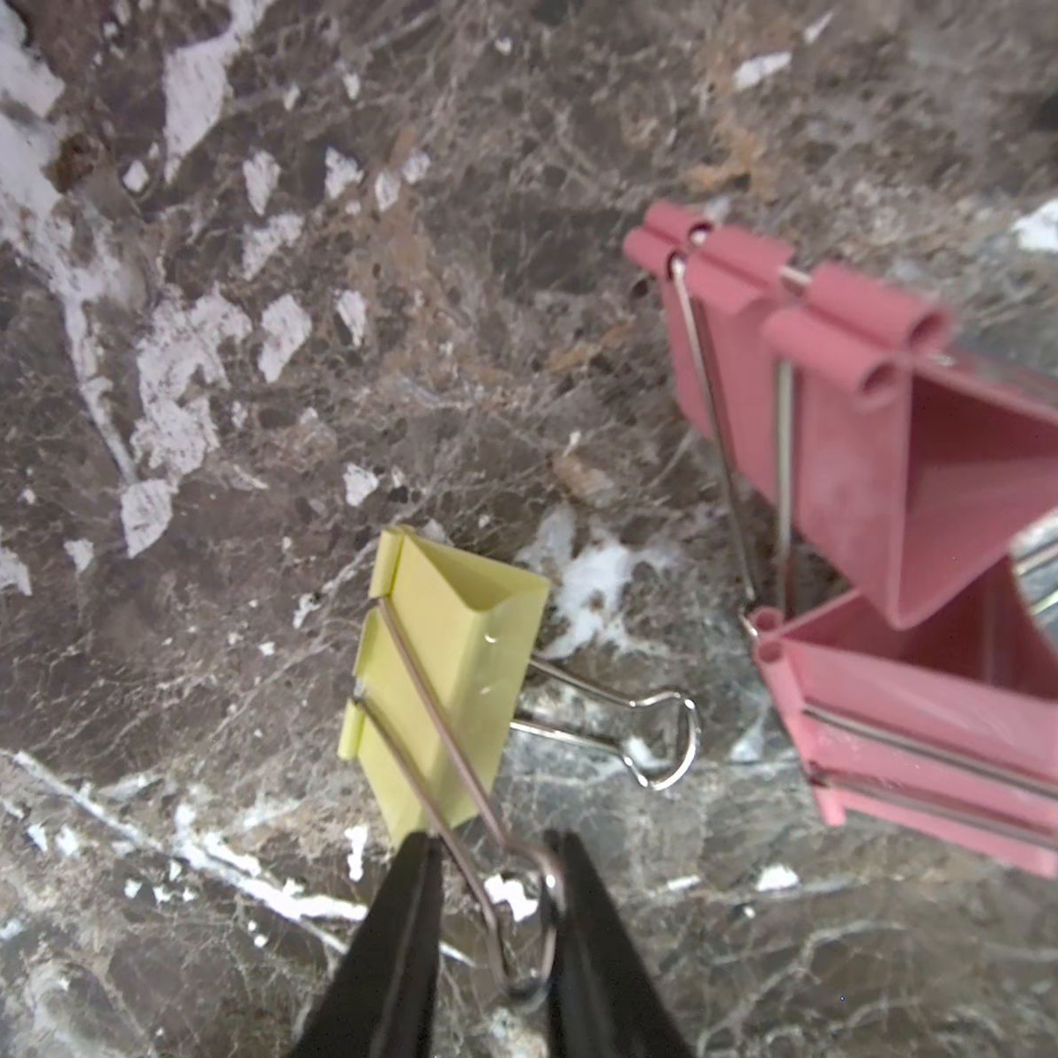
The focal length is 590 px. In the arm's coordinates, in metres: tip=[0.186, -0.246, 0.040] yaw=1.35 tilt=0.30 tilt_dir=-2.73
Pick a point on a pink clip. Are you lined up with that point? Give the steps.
Pink clip: at (964, 681)
Where the gripper would land: (518, 744)
Error right in the image ≈ 0.058 m
Error up in the image ≈ 0.039 m
Image right, in the arm's axes = (cos(yaw), sin(yaw)) = (cos(1.35), sin(1.35)) = (0.219, 0.976)
Image up, in the arm's axes = (-sin(yaw), cos(yaw)) = (-0.976, 0.219)
Move = error right · image right + error up · image up = 0.058 · (0.219, 0.976) + 0.039 · (-0.976, 0.219) = (-0.025, 0.065) m
Goal = tip + move = (0.186, -0.246) + (-0.025, 0.065) = (0.161, -0.181) m
Length of the move = √((-0.025)² + 0.065²) = 0.070 m
Lined up (within 0.02 m)? 0.070 ≥ 0.02, so no
